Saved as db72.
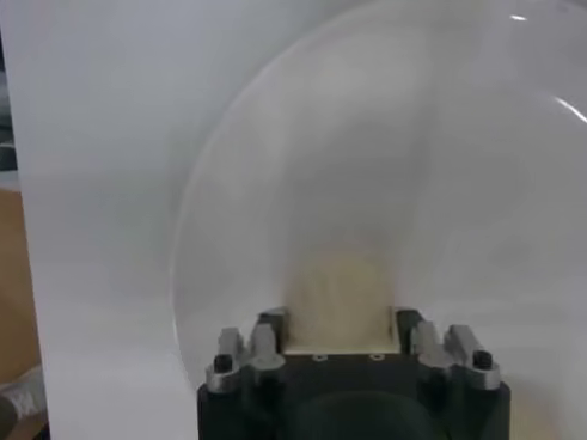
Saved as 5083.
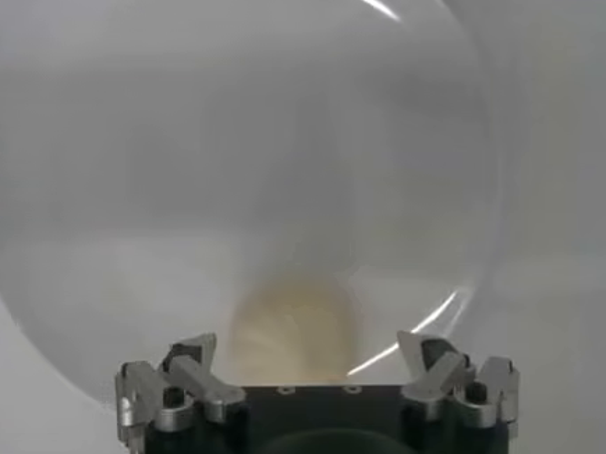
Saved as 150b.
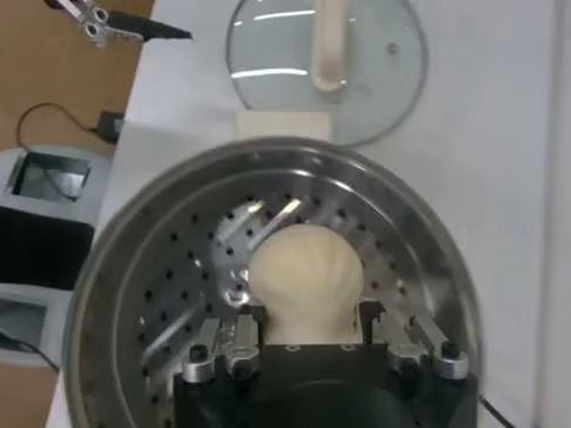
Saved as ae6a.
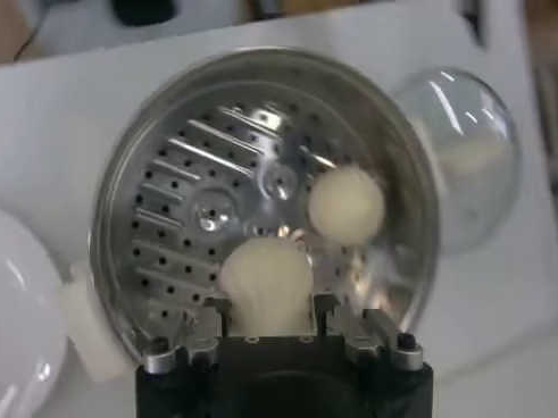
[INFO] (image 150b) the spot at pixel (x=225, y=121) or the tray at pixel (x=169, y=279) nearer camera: the tray at pixel (x=169, y=279)
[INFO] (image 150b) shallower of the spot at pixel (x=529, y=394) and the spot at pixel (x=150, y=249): the spot at pixel (x=150, y=249)
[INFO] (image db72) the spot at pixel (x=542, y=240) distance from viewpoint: 21.3 cm
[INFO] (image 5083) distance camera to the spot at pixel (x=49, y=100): 26.0 cm
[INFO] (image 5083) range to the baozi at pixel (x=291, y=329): 29.2 cm
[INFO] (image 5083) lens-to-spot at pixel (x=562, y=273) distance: 32.1 cm
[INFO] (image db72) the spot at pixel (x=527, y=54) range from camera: 20.0 cm
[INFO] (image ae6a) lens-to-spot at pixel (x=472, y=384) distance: 59.5 cm
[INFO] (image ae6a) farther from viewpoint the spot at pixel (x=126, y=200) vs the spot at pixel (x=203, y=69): the spot at pixel (x=126, y=200)
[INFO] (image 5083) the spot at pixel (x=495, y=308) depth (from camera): 31.4 cm
